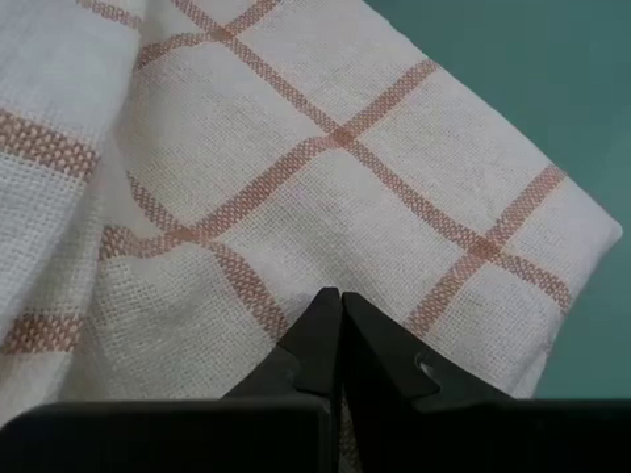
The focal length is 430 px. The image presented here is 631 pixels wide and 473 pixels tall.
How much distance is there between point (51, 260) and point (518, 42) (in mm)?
177

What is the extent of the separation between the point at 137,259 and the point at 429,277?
7.2cm

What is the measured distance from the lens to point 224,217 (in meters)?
0.11

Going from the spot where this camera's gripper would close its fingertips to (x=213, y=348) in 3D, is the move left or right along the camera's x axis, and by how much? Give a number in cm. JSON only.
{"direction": "left", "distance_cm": 3.0}

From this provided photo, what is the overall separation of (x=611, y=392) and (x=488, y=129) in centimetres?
8.1

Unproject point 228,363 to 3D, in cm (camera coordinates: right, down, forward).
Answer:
(-2.1, 3.0, 10.0)

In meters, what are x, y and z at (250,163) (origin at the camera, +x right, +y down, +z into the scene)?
(-0.018, -0.020, 0.117)

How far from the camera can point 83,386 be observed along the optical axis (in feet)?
0.31

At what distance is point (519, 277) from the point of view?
0.369 feet

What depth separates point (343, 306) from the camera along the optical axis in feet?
0.32

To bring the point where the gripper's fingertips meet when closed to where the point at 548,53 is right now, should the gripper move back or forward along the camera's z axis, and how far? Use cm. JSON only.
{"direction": "forward", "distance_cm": 6.0}

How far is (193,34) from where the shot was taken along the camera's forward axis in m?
0.13

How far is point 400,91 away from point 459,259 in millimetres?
55

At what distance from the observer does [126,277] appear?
0.09 metres

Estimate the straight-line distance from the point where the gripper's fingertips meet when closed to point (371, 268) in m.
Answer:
0.01

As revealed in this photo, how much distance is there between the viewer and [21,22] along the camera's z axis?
8.8 centimetres

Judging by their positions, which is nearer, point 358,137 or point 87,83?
point 87,83

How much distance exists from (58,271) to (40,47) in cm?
4.8

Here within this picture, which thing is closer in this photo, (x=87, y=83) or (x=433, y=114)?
(x=87, y=83)

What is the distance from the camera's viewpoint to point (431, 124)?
0.423 feet

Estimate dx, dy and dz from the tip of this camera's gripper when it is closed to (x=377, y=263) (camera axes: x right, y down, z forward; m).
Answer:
(0.010, -0.013, 0.000)

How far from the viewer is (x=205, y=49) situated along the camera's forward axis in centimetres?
12.5

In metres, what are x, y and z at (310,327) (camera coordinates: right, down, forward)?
(-0.001, 0.018, 0.083)

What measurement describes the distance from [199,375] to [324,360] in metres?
0.04
